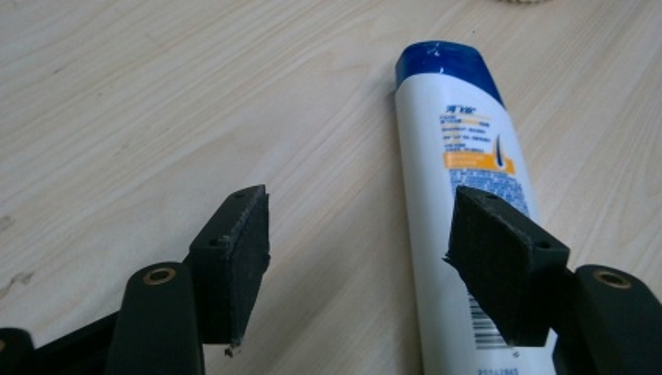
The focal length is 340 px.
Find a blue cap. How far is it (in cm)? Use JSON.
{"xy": [447, 58], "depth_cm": 16.3}
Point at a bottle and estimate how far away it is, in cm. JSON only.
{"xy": [461, 150], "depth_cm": 14.4}
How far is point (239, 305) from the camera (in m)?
0.074
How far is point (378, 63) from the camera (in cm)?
20.1
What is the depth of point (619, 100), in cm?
21.4
